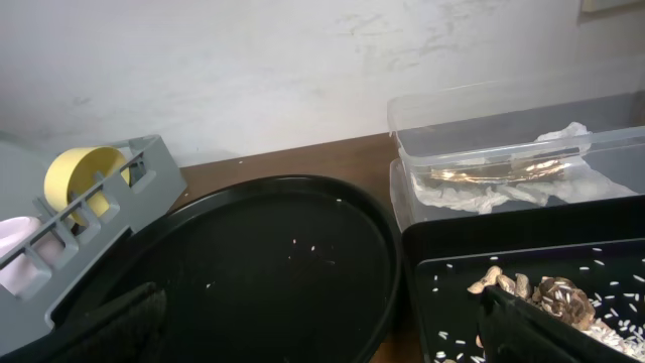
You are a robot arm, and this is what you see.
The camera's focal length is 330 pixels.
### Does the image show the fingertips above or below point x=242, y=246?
Below.

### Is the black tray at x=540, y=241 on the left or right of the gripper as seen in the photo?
Right.

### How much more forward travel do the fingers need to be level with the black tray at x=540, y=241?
7.1 inches.

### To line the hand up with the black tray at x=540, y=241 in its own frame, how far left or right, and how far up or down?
Right by 8.0 inches, then down by 4.1 inches.

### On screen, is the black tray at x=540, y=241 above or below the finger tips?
Above.

